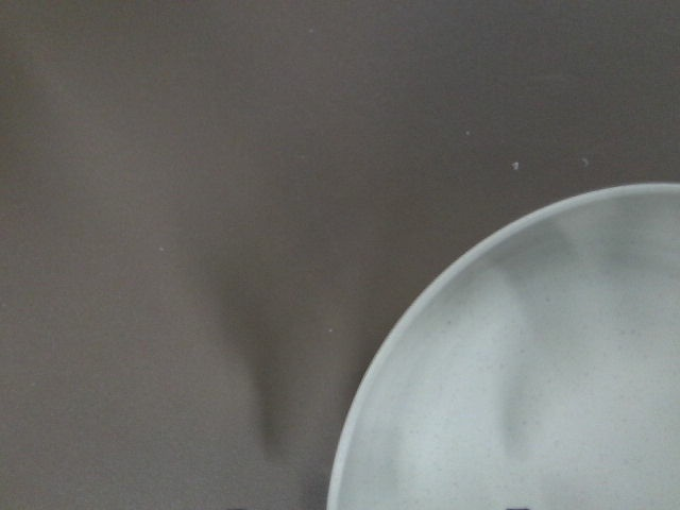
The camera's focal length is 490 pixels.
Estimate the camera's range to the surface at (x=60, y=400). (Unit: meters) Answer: 0.16 m.
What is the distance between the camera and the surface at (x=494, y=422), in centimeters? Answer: 17 cm.
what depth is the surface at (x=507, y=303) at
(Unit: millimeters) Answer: 162 mm.
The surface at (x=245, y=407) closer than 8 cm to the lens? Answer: No.
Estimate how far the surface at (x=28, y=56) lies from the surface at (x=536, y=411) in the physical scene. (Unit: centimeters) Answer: 20 cm.
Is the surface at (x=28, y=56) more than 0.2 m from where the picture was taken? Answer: No.
